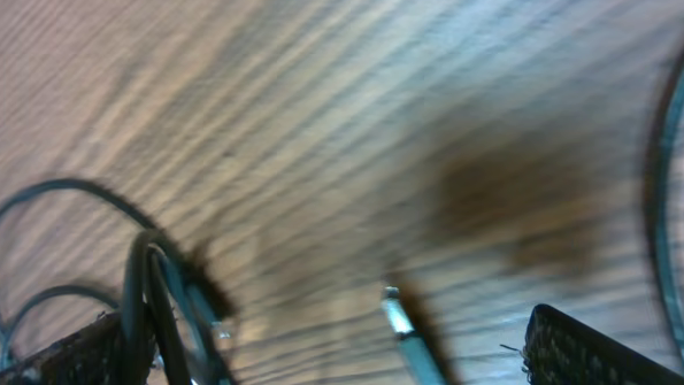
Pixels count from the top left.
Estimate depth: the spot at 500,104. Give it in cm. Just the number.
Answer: 10.9
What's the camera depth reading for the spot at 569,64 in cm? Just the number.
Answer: 10.1
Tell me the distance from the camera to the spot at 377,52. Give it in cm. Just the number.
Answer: 11.9
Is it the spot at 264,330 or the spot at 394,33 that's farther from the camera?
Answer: spot at 264,330
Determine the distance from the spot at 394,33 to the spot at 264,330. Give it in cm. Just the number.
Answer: 12.3
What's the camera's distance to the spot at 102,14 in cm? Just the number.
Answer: 15.5
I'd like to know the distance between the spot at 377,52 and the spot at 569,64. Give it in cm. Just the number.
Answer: 5.5
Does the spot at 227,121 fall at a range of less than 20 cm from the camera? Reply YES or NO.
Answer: YES.
